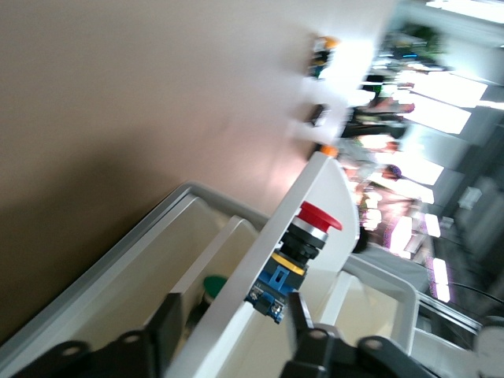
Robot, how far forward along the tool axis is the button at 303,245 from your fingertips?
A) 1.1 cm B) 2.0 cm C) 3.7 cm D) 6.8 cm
C
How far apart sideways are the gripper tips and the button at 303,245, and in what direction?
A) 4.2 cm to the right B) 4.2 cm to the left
A
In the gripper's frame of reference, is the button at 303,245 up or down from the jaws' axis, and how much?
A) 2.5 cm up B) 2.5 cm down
A
